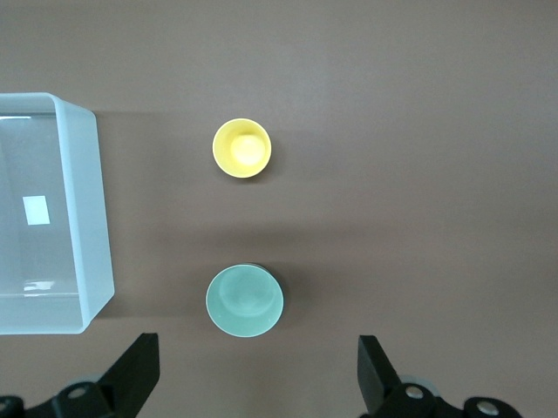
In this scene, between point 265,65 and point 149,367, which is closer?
point 149,367

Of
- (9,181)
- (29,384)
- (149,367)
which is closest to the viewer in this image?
(149,367)

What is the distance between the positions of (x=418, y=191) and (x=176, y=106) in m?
0.40

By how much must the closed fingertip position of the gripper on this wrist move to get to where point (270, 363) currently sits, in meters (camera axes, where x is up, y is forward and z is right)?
(-0.207, 0.435, -0.009)

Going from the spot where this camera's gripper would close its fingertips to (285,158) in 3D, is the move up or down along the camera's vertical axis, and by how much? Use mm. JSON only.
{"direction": "up", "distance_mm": 147}

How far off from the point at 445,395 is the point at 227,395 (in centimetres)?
39.2

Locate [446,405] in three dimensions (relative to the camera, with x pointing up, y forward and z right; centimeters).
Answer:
(-6.1, 10.6, 5.2)

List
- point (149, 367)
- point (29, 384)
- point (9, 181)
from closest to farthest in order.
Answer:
point (149, 367) → point (9, 181) → point (29, 384)

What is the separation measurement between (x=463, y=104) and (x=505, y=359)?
444 mm

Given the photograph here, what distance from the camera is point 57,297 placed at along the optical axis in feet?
1.84

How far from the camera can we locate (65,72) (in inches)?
19.64

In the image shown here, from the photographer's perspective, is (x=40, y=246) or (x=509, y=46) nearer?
(x=509, y=46)

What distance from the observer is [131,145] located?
522 millimetres

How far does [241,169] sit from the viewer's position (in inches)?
20.14

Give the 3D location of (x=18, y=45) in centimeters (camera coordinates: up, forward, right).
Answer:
(24.4, 49.1, -38.4)

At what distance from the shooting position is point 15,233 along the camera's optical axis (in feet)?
1.78

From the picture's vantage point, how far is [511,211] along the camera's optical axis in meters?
0.54

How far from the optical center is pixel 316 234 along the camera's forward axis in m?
0.55

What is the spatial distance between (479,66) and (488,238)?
0.877 feet

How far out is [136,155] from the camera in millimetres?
525

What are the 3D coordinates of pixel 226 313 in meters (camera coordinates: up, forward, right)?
(-0.163, 0.549, -0.090)

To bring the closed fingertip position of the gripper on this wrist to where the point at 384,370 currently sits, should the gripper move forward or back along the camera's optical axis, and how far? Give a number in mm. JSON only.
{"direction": "back", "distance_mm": 47}

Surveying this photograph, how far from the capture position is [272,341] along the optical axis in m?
0.59

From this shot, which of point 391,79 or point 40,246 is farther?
point 40,246

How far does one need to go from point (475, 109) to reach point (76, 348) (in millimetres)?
772

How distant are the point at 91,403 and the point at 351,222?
0.48m

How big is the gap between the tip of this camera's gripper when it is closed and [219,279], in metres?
0.39
